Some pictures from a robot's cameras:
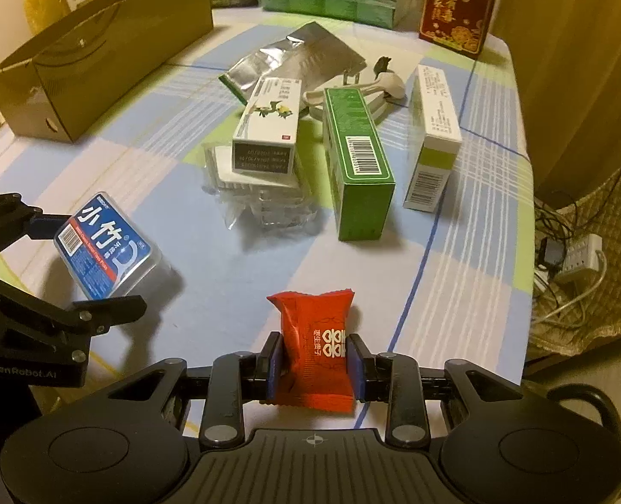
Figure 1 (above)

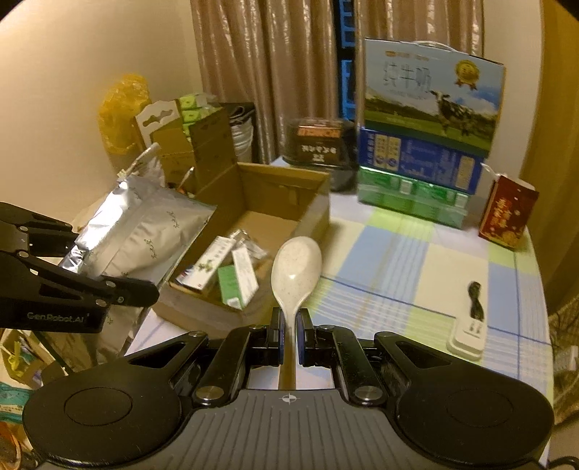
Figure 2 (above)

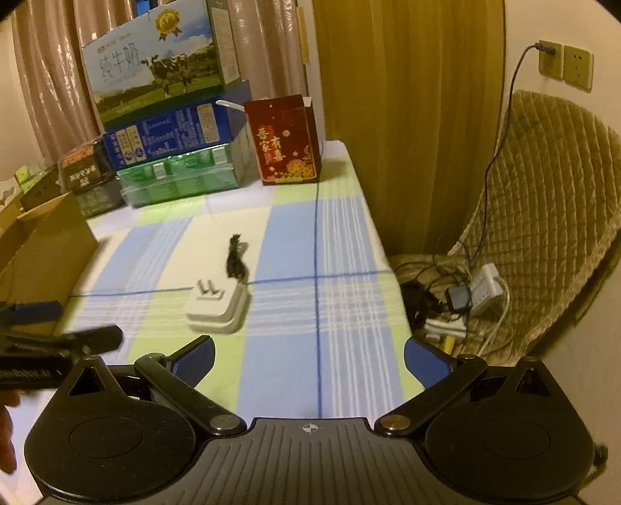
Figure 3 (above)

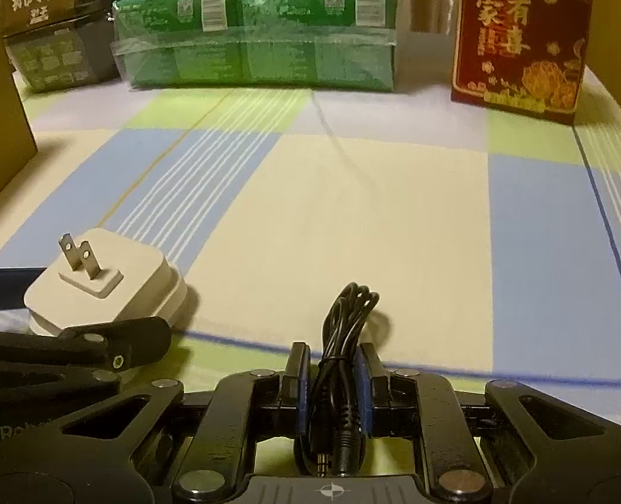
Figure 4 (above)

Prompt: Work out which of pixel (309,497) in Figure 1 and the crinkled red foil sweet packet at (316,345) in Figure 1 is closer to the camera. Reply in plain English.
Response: Between pixel (309,497) in Figure 1 and the crinkled red foil sweet packet at (316,345) in Figure 1, the one that comes first in depth is pixel (309,497) in Figure 1.

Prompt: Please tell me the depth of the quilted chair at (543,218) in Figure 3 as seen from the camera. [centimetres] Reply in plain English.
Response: The range from the camera to the quilted chair at (543,218) in Figure 3 is 44.9 centimetres.

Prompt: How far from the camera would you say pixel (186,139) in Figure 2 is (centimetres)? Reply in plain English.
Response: The image puts pixel (186,139) in Figure 2 at a depth of 110.6 centimetres.

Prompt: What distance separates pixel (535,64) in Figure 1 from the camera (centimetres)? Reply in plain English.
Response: The camera is separated from pixel (535,64) in Figure 1 by 48.8 centimetres.

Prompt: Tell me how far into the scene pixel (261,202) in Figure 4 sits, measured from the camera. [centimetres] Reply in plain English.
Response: Pixel (261,202) in Figure 4 is at a depth of 24.9 centimetres.

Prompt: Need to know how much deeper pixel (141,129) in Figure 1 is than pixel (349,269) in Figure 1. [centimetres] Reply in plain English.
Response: The extra depth of pixel (141,129) in Figure 1 over pixel (349,269) in Figure 1 is 8.5 centimetres.

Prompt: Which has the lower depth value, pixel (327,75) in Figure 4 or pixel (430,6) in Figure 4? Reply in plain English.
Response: Checking pixel (327,75) in Figure 4 against pixel (430,6) in Figure 4, the one with less depth is pixel (327,75) in Figure 4.

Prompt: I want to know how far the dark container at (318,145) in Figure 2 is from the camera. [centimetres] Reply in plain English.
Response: From the lens, the dark container at (318,145) in Figure 2 is about 58.8 centimetres away.

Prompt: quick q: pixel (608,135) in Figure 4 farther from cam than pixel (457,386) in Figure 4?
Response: Yes.

